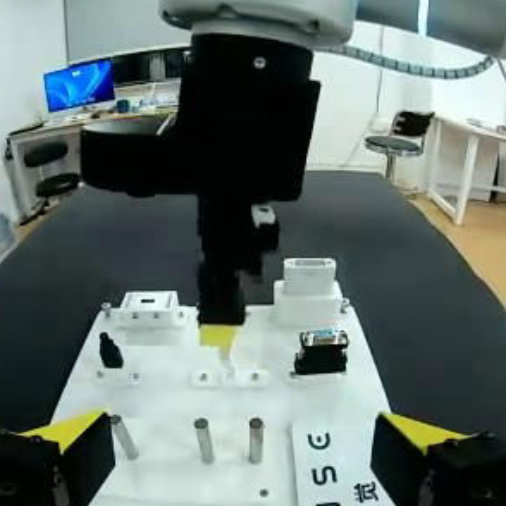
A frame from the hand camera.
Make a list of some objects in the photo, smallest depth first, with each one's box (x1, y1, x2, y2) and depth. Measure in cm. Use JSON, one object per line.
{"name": "metal peg", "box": [250, 418, 265, 465], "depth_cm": 19.2}
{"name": "metal peg", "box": [110, 415, 139, 461], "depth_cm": 19.5}
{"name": "metal peg", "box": [194, 418, 215, 465], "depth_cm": 20.3}
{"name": "black stool", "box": [22, 141, 81, 219], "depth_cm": 188.8}
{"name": "white desk", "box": [7, 107, 176, 217], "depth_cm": 234.7}
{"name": "computer monitor", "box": [45, 59, 115, 114], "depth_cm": 244.0}

